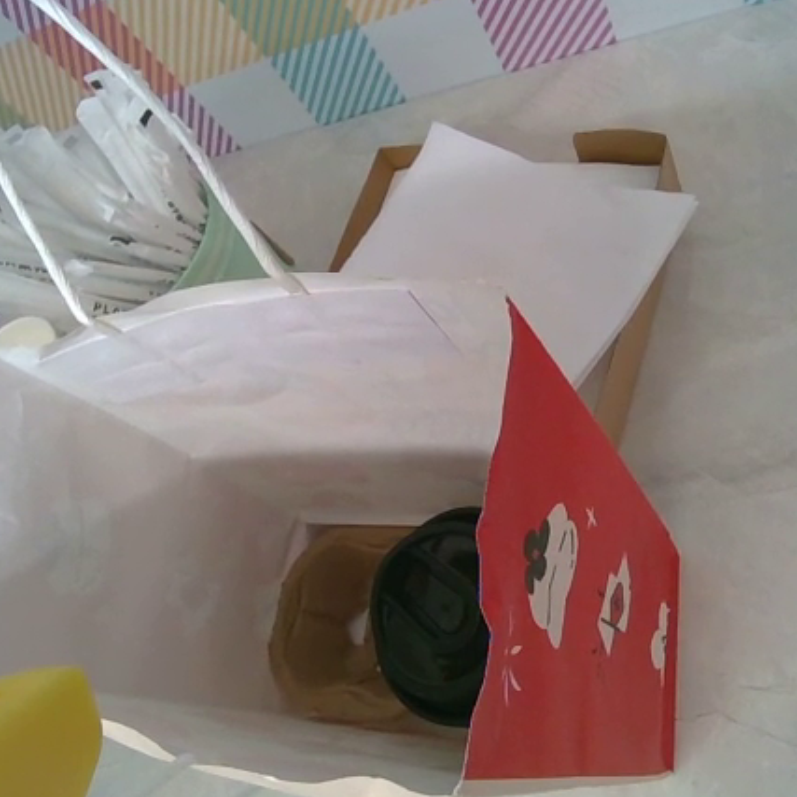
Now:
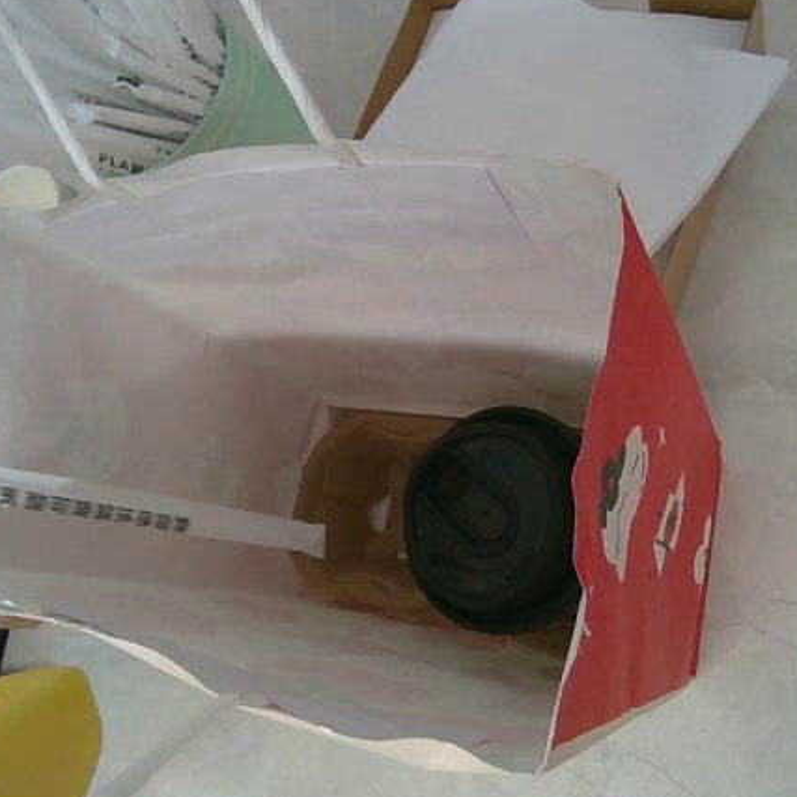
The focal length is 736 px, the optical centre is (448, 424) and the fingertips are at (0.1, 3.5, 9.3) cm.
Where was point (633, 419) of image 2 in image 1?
[553, 496]
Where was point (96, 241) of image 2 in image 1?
[85, 373]
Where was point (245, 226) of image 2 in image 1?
[216, 352]
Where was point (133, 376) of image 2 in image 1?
[117, 497]
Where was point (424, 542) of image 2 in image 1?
[392, 640]
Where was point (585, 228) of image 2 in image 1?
[495, 335]
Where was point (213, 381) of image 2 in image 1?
[194, 501]
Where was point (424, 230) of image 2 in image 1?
[368, 347]
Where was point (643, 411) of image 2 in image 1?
[563, 490]
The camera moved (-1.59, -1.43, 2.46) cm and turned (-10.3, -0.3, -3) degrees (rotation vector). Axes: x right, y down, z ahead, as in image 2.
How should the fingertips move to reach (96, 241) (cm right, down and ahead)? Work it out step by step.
Match in image 1: (85, 373)
Lens distortion: small
Corrected for the turn = (85, 373) rotated by (10.3, 0.3, 3) degrees = (85, 218)
Parallax in y = 218 - 241 = -23 px
Pixels from centre = 218 - 424 = -206 px
Depth = (focal length · move down - pixels from centre · move ahead) / parallax = (736 · (-1.43) - (-206) · 2.46) / (-23) = (-1052.48 - (-506.76)) / (-23) = -545.72 / (-23) = 23.7 cm
Right of the camera = (x - centre x) · depth / focal length = (96 - 448) · 23.7 / 736 = -11.3 cm
Down from the camera = (y - centre y) · depth / focal length = (241 - 424) · 23.7 / 736 = -5.9 cm
From the fingertips = (right, down, depth) - fingertips = (-11.3, -5.9, 23.7) - (0.1, 3.5, 9.3) = (-11.4, -9.4, 14.4) cm
Would the fingertips close on that exact spot? no
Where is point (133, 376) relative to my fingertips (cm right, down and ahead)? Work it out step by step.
Match in image 1: (117, 497)
Lens distortion: small
Corrected for the turn = (117, 497) rotated by (10.3, 0.3, 3) degrees = (122, 347)
Parallax in y = 347 - 376 = -29 px
Pixels from centre = 347 - 424 = -77 px
Depth = (focal length · move down - pixels from centre · move ahead) / parallax = (736 · (-1.43) - (-77) · 2.46) / (-29) = (-1052.48 - (-189.42)) / (-29) = -863.06 / (-29) = 29.8 cm
Right of the camera = (x - centre x) · depth / focal length = (133 - 448) · 29.8 / 736 = -12.8 cm
Down from the camera = (y - centre y) · depth / focal length = (376 - 424) · 29.8 / 736 = -1.9 cm
From the fingertips = (right, down, depth) - fingertips = (-12.8, -1.9, 29.8) - (0.1, 3.5, 9.3) = (-12.9, -5.4, 20.5) cm
Would the fingertips close on that exact spot? no
